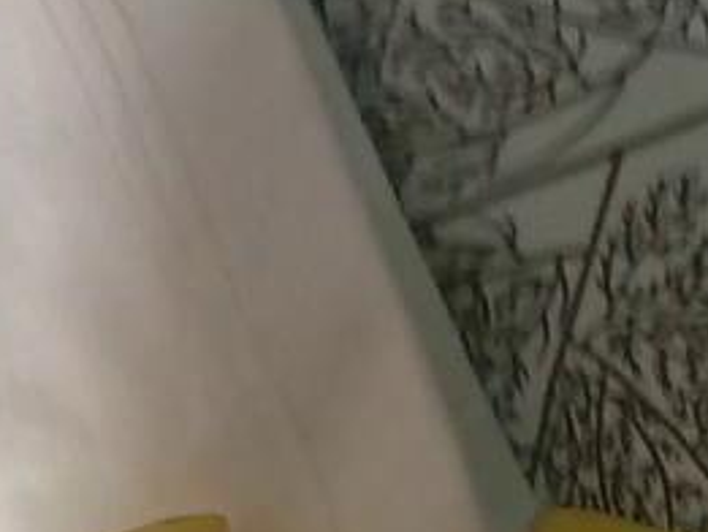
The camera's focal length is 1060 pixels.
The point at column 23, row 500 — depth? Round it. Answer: 10 centimetres
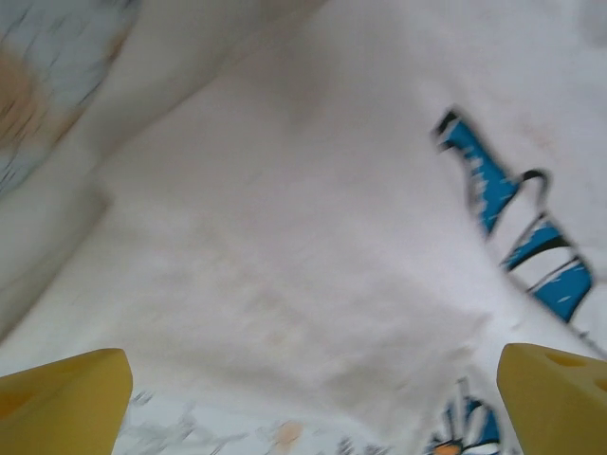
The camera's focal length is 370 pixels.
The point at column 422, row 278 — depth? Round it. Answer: 22 centimetres
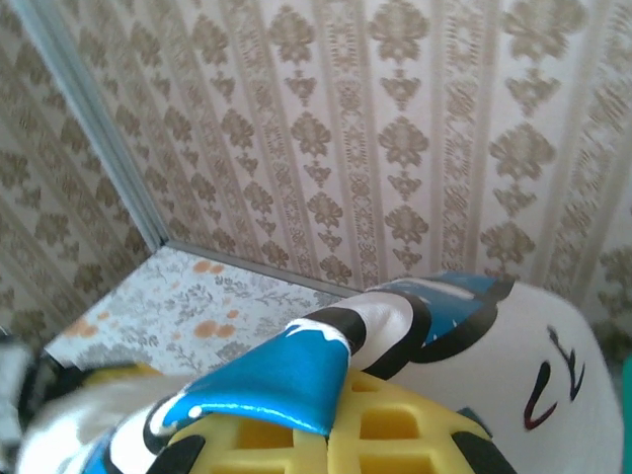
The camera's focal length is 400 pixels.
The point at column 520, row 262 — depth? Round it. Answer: 53 centimetres
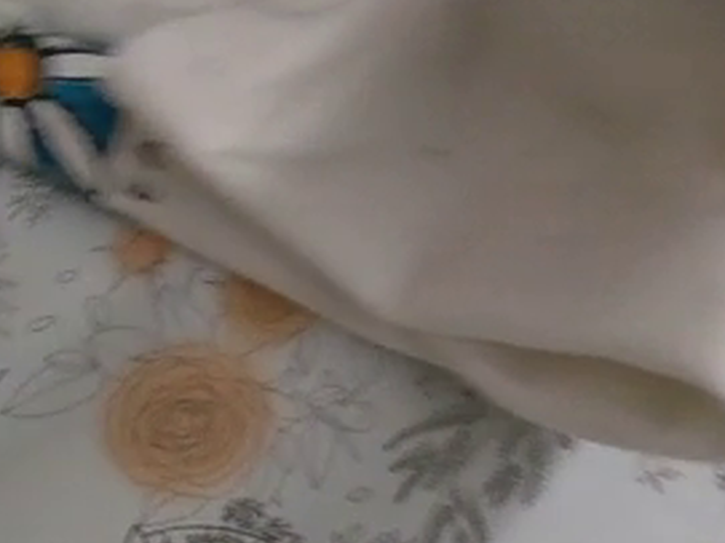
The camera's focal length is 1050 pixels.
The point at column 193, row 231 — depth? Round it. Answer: 27 centimetres
